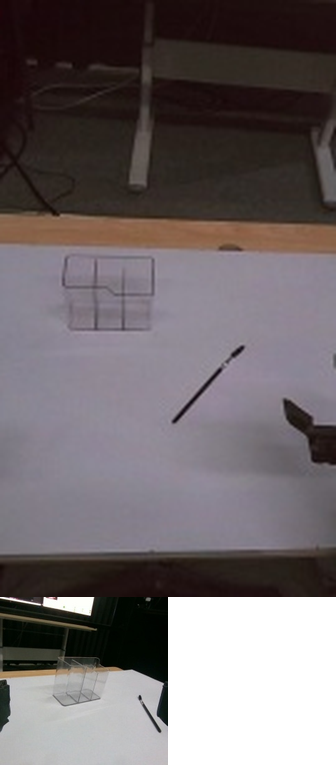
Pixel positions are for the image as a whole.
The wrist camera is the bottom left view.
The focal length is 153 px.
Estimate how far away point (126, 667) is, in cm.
156.4
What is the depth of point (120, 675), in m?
0.66
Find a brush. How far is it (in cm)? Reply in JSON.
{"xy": [149, 713], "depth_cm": 39.0}
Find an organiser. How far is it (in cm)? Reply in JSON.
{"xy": [80, 681], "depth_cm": 35.0}
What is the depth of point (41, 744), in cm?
24.5
